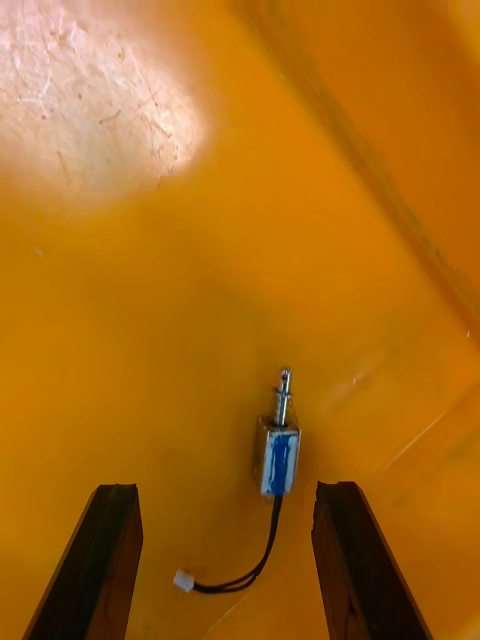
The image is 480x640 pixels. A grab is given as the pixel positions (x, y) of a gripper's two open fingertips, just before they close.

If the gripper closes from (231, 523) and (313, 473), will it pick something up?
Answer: Yes

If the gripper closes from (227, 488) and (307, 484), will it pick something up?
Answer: Yes

